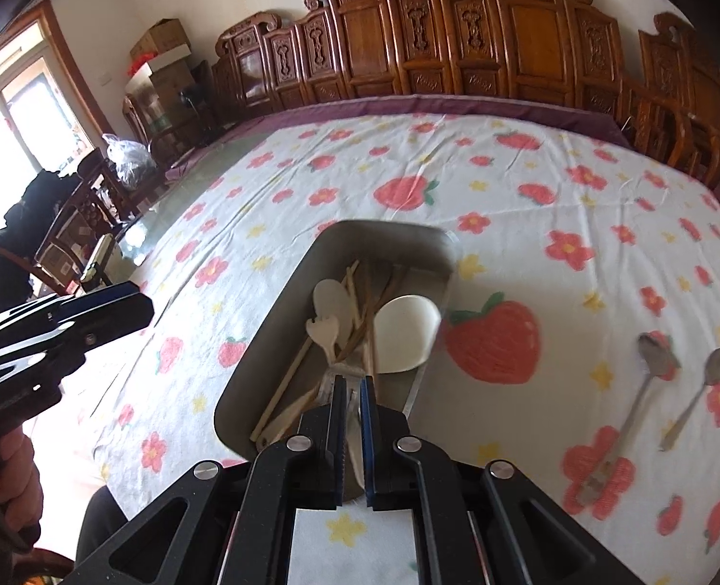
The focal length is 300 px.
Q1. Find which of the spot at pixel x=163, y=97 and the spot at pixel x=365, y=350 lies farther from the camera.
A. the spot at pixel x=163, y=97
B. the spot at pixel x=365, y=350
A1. A

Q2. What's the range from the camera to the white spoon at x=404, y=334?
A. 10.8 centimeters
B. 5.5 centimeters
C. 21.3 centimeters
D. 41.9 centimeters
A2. C

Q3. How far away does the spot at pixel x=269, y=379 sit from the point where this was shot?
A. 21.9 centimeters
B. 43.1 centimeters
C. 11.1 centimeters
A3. A

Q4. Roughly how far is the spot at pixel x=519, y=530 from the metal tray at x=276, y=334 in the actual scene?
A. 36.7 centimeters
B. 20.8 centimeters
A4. B

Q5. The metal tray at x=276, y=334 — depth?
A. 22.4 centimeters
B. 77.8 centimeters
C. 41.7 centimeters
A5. A

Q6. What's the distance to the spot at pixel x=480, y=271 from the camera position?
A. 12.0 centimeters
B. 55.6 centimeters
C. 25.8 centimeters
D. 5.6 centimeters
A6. C

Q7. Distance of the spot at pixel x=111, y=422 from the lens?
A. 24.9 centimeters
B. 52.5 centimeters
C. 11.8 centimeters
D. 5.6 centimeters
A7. A

